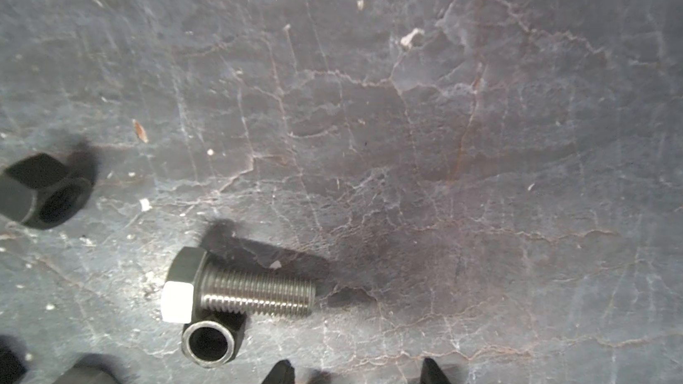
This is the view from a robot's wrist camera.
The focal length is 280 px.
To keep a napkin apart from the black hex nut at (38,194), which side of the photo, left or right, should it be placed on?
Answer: Right.
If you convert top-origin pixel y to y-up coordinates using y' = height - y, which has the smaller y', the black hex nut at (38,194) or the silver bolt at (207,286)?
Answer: The silver bolt.
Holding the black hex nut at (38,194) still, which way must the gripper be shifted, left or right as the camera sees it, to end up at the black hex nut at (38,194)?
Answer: Left.
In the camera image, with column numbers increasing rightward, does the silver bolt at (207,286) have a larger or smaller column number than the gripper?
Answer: Smaller.
